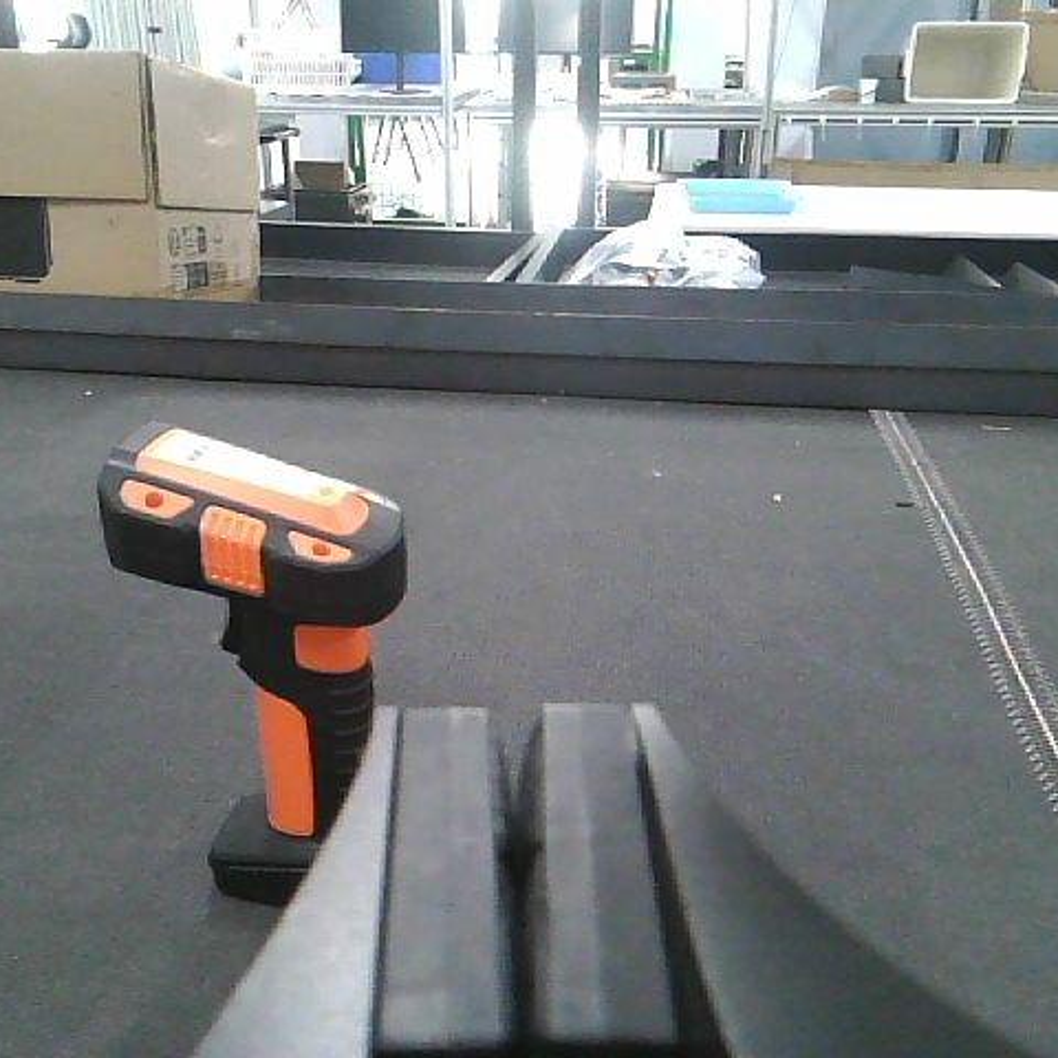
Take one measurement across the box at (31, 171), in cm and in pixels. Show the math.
True span: about 21.5 cm
Opposite edges: (29, 290), (34, 54)
Span in pixels = sqrt((34 - 29)^2 + (290 - 54)^2) = 236 px
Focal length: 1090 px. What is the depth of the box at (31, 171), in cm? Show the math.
Depth = focal length * true span / span in pixels = 1090 * 21.5 / 236 = 99.3 cm
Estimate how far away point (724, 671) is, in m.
0.574
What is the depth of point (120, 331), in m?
1.045
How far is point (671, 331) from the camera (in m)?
0.956
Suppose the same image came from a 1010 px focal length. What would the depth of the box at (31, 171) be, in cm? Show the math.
Depth = focal length * true span / span in pixels = 1010 * 21.5 / 236 = 92.0 cm
